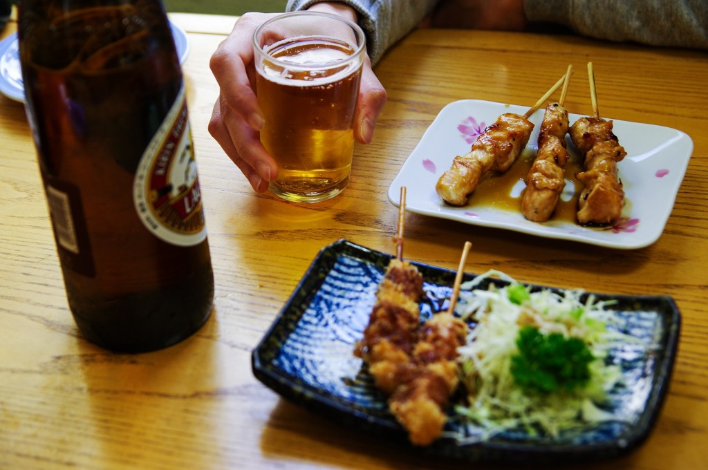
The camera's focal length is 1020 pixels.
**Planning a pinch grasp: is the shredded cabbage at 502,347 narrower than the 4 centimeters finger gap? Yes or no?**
No

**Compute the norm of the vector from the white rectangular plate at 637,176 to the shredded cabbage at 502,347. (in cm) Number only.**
21.3

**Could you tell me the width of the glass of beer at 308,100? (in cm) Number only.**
5.6

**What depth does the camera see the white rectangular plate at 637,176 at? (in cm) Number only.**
63.2

